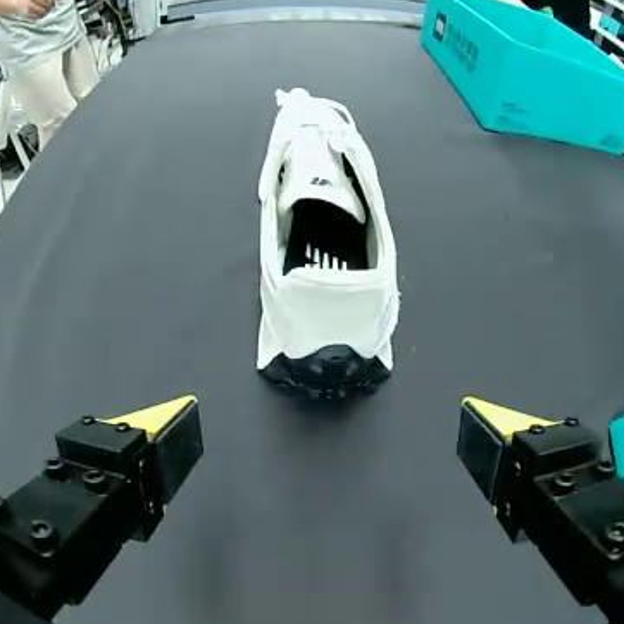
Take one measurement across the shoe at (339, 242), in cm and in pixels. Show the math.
Real size ≈ 8.0 cm
Edge pixels: (260, 242), (393, 243)
Size in the image = √((393 − 260)² + (243 − 242)²) = 133 px
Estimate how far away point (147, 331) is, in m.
0.255
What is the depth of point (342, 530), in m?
0.184
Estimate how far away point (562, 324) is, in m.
0.274
